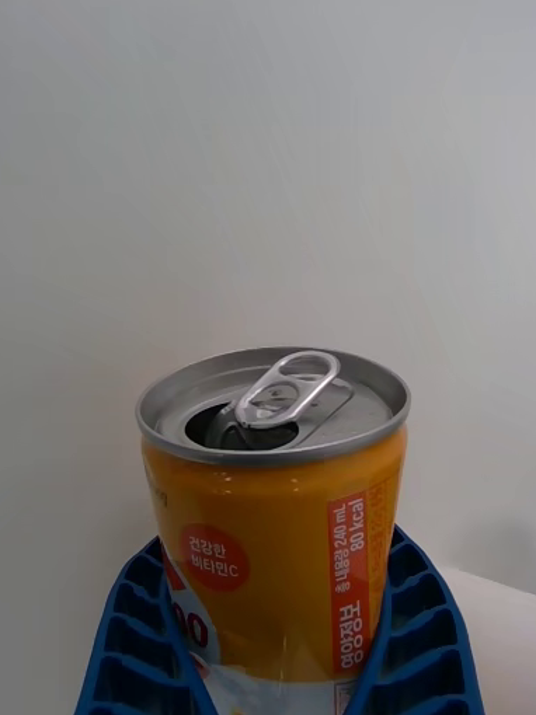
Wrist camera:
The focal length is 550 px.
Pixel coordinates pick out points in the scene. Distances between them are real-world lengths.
spatial distance point (347, 122) to point (56, 82): 4 inches
camera depth of point (87, 119): 6 inches
point (96, 534) ↔ point (312, 145) distance: 6 inches
point (312, 145)-point (96, 534) closer to camera: point (96, 534)
